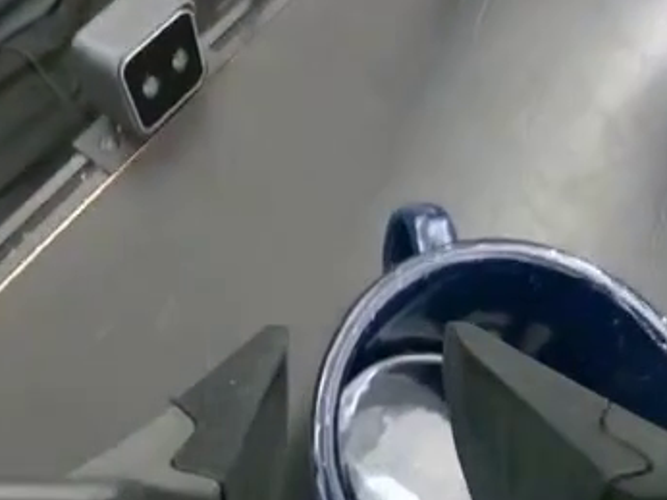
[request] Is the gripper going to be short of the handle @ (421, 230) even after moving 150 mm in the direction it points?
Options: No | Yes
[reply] No
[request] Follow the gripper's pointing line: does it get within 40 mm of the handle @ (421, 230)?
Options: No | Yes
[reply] Yes
